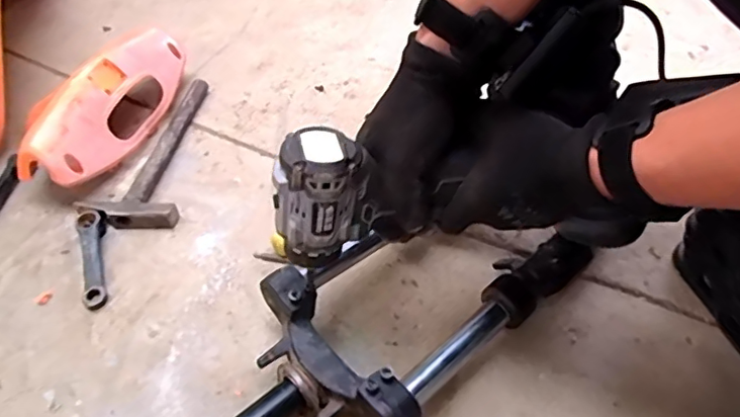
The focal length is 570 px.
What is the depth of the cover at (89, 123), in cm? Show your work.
Edges: (21, 180), (180, 45)
True span across the view: about 27.5 cm
Span in the image = sqrt((180 - 21)^2 + (180 - 45)^2) = 209 px
Distance = focal length * true span / span in the image = 570 * 27.5 / 209 = 75.0 cm
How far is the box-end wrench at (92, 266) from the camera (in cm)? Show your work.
Edges: (89, 209), (98, 309)
True span across the view: about 10.7 cm
Span in the image = sqrt((98 - 89)^2 + (309 - 209)^2) = 100 px
Distance = focal length * true span / span in the image = 570 * 10.7 / 100 = 61.0 cm
